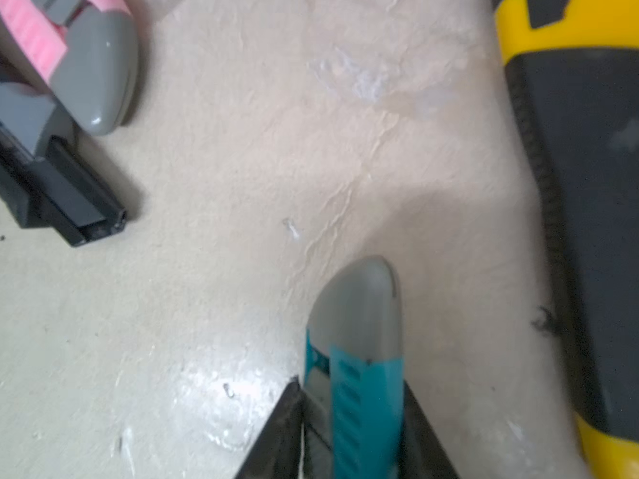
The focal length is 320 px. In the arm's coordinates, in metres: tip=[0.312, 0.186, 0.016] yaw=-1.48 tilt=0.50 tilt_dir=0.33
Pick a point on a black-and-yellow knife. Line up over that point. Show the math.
Black-and-yellow knife: pixel (606, 90)
Going straight down, the gripper lands at: (348, 405)
Error right in the image ≈ 0.060 m
Error up in the image ≈ 0.078 m
Image right, in the arm's axes = (cos(yaw), sin(yaw)) = (cos(-1.48), sin(-1.48)) = (0.091, -0.996)
Image up, in the arm's axes = (-sin(yaw), cos(yaw)) = (0.996, 0.091)
Move = error right * image right + error up * image up = 0.060 * (0.091, -0.996) + 0.078 * (0.996, 0.091) = (0.083, -0.053) m
New position = tip + move = (0.312, 0.186) + (0.083, -0.053) = (0.395, 0.133) m
Length of the move = sqrt(0.083^2 + (-0.053)^2) = 0.098 m
Lined up already (within 0.02 m)? 0.098 >= 0.02, so no
